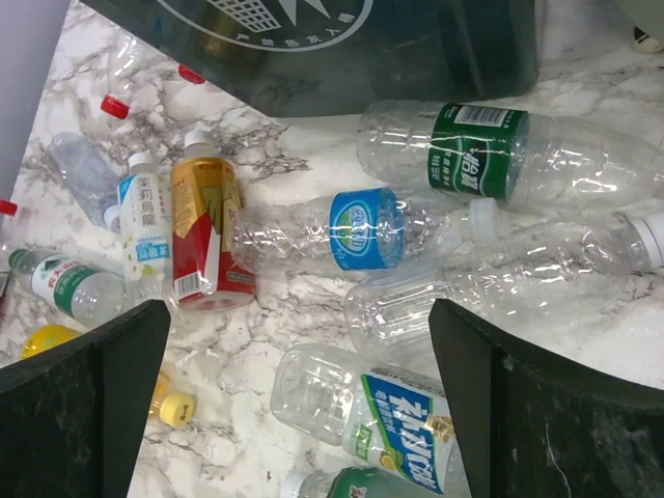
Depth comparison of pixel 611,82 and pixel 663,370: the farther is pixel 611,82.
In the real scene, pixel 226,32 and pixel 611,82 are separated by 27.4 cm, point to point.
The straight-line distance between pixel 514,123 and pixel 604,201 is 8.1 cm.
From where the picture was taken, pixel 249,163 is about 47.5 cm away.
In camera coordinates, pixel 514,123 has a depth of 29.5 cm.
